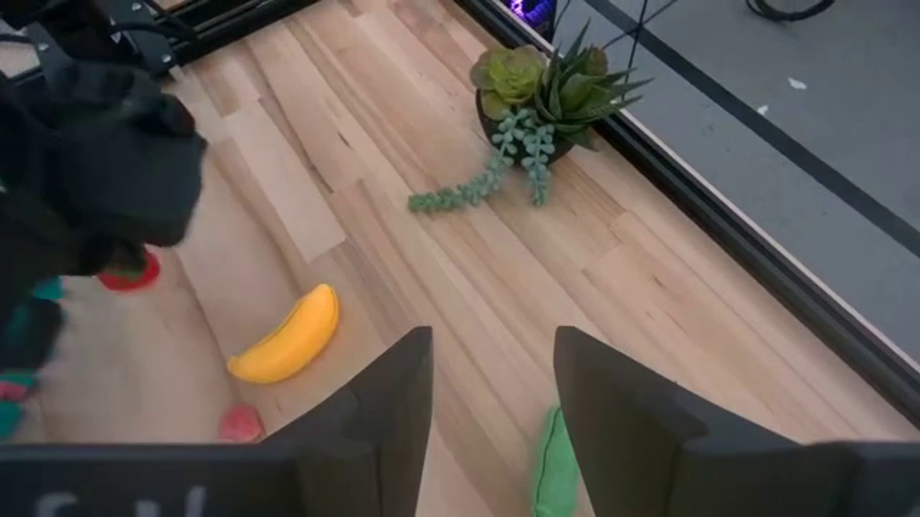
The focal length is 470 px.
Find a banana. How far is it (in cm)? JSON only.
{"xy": [273, 359], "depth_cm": 33.7}
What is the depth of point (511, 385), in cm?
35.0
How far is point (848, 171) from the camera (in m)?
1.41
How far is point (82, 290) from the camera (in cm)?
40.4
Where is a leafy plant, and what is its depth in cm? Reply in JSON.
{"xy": [506, 72], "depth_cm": 38.2}
